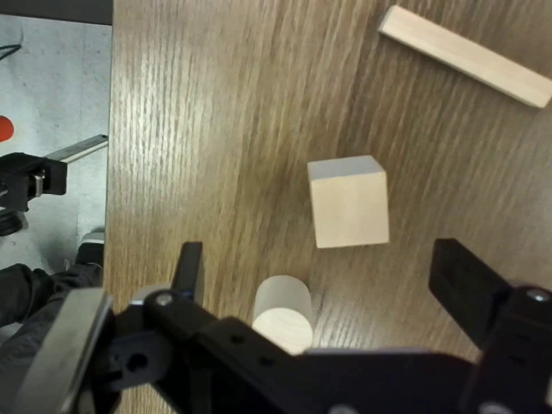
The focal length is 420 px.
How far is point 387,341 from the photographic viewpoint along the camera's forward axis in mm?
231

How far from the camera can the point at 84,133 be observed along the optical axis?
948 millimetres

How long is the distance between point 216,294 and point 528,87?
17.0 centimetres

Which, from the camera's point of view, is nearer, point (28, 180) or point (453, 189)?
point (453, 189)

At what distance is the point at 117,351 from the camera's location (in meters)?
0.099

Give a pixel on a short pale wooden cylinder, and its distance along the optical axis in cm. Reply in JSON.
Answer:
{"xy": [283, 313], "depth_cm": 19.6}

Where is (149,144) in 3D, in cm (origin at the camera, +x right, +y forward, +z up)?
(-6.1, 20.0, 3.0)

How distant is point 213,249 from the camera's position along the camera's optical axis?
21.7cm

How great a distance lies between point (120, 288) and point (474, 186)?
0.613 ft

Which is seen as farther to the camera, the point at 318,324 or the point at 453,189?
the point at 318,324

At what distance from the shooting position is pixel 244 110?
7.54 inches

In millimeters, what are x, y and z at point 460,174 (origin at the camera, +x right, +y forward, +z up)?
(83, 197, 15)

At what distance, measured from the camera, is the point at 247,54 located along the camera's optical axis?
183 mm

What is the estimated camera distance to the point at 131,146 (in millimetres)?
201

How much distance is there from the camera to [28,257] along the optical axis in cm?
106.7

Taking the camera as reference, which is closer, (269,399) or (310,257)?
(269,399)

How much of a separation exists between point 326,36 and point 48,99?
0.936 metres

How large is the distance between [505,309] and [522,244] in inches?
4.65
